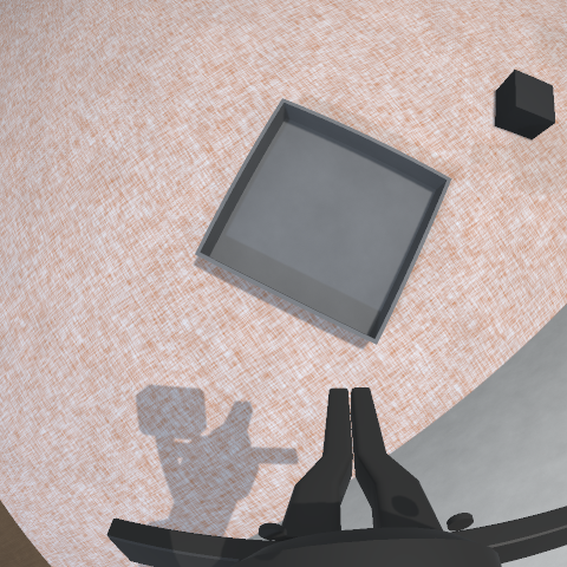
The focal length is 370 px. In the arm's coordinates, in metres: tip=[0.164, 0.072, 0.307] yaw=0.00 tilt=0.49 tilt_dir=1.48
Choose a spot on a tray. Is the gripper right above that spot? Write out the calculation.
Tray: at (326, 219)
Spot straight below the gripper: (321, 332)
Error right in the picture ≈ 0.007 m
Error up in the picture ≈ 0.120 m
Picture right, in the arm's axes = (cos(yaw), sin(yaw)) = (cos(0.00), sin(0.00)) = (1.000, 0.000)
Picture up, in the arm's axes = (-sin(yaw), cos(yaw)) = (0.000, 1.000)
Move = error right · picture right + error up · picture up = 0.007 · (1.000, 0.000) + 0.120 · (0.000, 1.000) = (0.007, 0.120) m
Target = tip + move = (0.164, 0.072) + (0.007, 0.120) = (0.171, 0.192) m
Length of the move = √(0.007² + 0.120²) = 0.120 m
Lined up (within 0.02 m)? 0.120 ≥ 0.02, so no
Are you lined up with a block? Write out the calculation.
Block: at (525, 105)
Spot straight below the gripper: (321, 332)
Error right in the picture ≈ 0.235 m
Error up in the picture ≈ 0.250 m
Picture right, in the arm's axes = (cos(yaw), sin(yaw)) = (cos(0.00), sin(0.00)) = (1.000, 0.000)
Picture up, in the arm's axes = (-sin(yaw), cos(yaw)) = (0.000, 1.000)
Move = error right · picture right + error up · picture up = 0.235 · (1.000, 0.000) + 0.250 · (0.000, 1.000) = (0.235, 0.250) m
Target = tip + move = (0.164, 0.072) + (0.235, 0.250) = (0.399, 0.322) m
Length of the move = √(0.235² + 0.250²) = 0.343 m
Lined up (within 0.02 m)? 0.343 ≥ 0.02, so no
